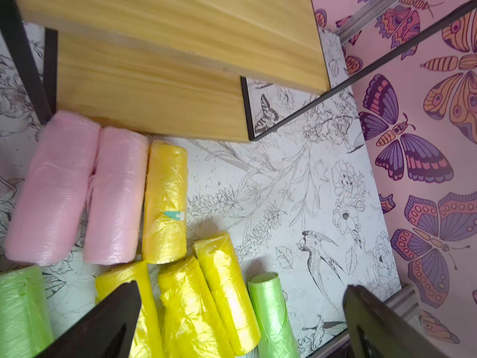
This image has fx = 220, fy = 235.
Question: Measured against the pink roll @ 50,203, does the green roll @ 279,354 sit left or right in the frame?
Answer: right

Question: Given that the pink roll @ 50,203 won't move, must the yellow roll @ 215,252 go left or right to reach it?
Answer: left

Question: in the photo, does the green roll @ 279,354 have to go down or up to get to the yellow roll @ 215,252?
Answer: up

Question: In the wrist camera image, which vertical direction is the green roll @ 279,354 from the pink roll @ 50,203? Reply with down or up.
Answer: down

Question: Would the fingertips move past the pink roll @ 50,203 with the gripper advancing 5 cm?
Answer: no

